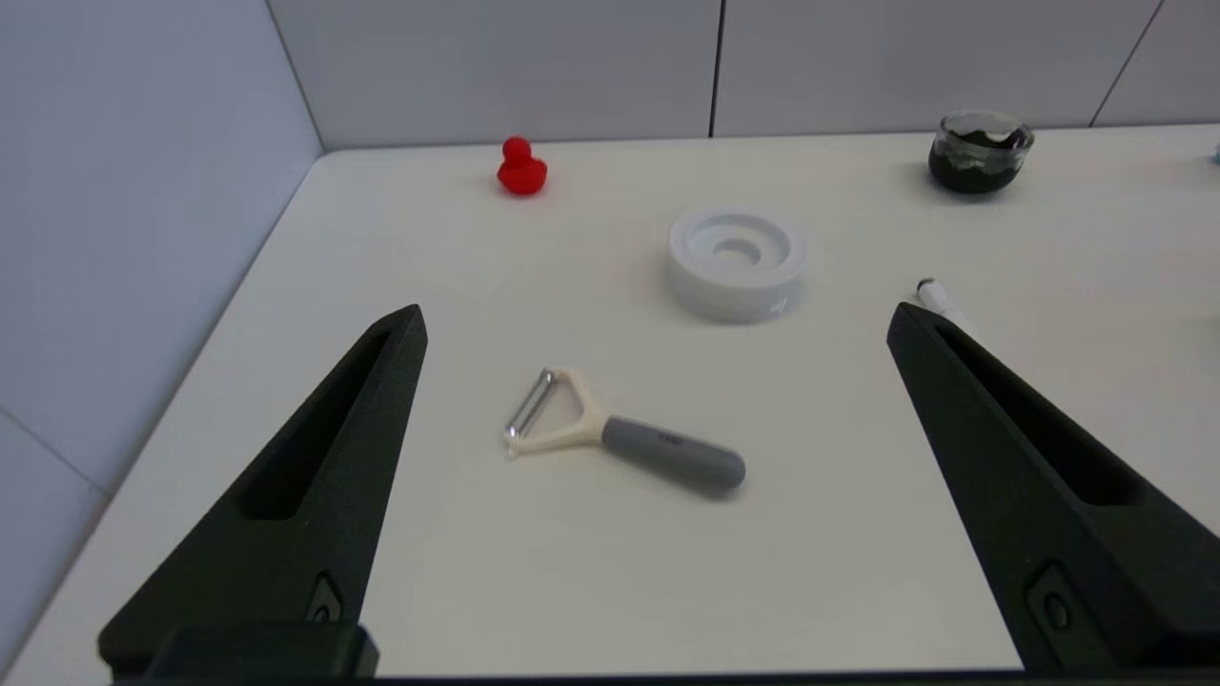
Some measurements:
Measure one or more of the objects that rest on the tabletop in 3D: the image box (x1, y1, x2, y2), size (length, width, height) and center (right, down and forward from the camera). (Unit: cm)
gray handled peeler: [505, 369, 745, 490]; [14.1, 4.3, 2.0]; [0.9, 5.6, 36.9] cm

